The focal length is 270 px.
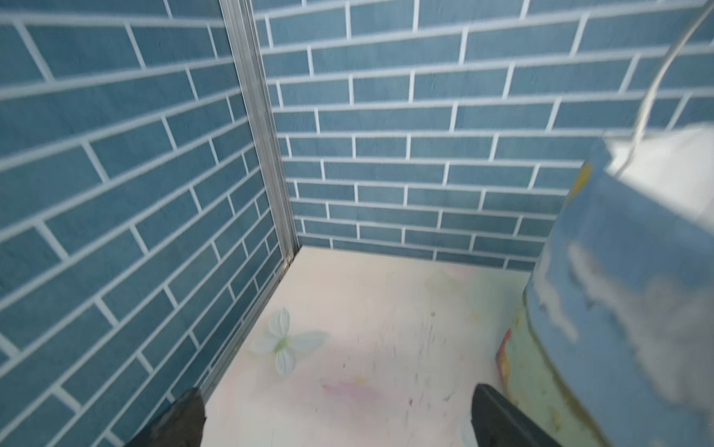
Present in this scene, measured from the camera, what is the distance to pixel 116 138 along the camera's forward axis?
0.853 ft

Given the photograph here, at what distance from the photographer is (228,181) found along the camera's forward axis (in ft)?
1.394

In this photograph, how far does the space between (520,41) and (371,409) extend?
46.2 cm

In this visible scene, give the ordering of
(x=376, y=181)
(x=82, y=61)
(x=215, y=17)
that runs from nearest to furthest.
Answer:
1. (x=82, y=61)
2. (x=215, y=17)
3. (x=376, y=181)

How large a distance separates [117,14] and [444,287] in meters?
0.526

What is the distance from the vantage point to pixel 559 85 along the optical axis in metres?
0.384

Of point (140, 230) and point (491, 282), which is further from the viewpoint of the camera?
point (491, 282)

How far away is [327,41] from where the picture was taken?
16.40 inches

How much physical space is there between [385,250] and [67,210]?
485 mm

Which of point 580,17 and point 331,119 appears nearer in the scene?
point 580,17

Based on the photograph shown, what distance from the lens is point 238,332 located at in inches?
18.59

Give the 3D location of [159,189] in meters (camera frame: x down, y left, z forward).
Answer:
(-0.037, 0.235, 0.309)

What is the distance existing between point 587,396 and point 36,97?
1.450ft

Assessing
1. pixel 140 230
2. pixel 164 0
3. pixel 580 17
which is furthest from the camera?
pixel 580 17

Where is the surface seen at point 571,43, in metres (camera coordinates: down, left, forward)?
(-0.201, -0.256, 0.363)

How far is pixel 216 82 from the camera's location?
38.7cm

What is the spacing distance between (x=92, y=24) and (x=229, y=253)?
0.298 metres

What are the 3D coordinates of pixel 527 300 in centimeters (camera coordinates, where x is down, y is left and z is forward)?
(6.9, -15.9, 26.6)

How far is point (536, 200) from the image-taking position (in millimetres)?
460

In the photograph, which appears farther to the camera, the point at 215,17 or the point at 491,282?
the point at 491,282

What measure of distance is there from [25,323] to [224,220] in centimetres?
24.9

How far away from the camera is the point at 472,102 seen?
41.5 cm

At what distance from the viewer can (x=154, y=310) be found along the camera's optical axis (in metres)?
0.311
